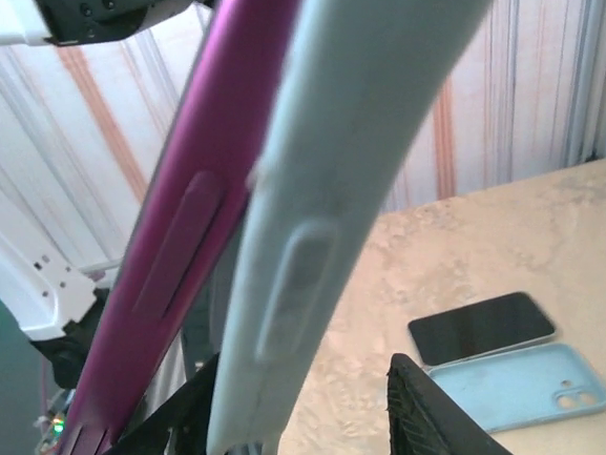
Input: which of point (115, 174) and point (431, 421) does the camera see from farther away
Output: It would be point (115, 174).
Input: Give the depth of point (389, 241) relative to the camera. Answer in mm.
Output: The camera is 636 mm from point (389, 241).
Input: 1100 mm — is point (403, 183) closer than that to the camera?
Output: yes
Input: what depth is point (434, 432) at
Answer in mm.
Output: I'd estimate 65 mm.
